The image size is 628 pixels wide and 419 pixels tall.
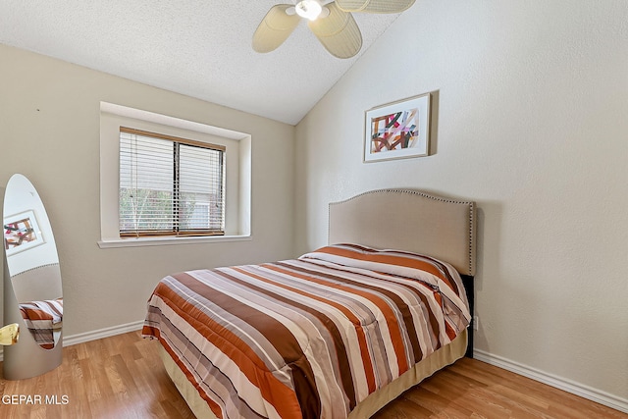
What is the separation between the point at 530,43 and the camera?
2.01m

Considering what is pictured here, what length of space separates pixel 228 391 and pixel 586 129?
7.97 ft

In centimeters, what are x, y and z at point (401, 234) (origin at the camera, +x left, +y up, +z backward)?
(-75, -21, -252)

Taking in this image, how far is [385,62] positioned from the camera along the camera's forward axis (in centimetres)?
282

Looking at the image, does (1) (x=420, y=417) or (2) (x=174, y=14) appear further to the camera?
(2) (x=174, y=14)

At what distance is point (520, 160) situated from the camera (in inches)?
80.5

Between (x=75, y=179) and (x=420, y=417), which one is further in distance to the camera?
(x=75, y=179)

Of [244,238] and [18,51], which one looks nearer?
[18,51]

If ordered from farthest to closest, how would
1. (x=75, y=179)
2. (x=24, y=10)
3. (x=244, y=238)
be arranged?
1. (x=244, y=238)
2. (x=75, y=179)
3. (x=24, y=10)

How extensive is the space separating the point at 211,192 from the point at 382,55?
238 centimetres

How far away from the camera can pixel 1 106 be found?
2072mm

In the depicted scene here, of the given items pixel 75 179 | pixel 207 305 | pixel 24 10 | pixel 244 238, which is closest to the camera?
pixel 207 305

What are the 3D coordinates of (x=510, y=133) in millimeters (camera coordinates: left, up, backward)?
(-1401, 538, -2086)

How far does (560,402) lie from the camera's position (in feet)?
5.68

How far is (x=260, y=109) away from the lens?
3.42 meters

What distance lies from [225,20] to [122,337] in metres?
2.78

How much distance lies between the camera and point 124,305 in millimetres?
2623

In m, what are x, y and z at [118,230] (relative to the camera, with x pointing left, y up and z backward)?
(1.89, -0.20, -2.82)

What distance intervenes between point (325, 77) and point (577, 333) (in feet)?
9.90

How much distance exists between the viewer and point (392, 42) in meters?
2.78

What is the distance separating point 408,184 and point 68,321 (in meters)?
3.05

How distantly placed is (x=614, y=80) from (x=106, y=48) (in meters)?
3.47

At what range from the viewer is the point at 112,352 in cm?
224
